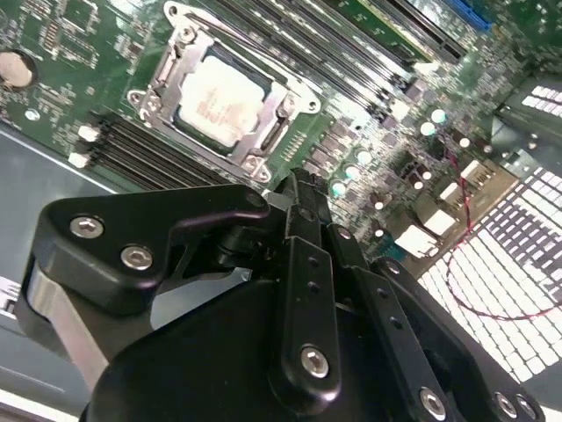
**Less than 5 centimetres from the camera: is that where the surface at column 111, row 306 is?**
No.

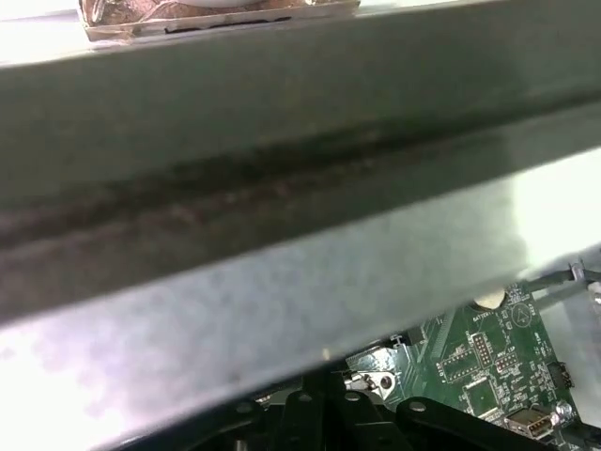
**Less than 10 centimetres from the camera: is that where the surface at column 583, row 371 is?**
No.

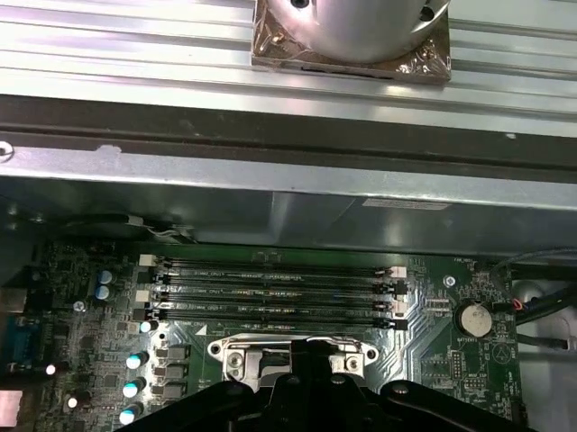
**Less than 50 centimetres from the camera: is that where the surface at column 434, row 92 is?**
Yes.

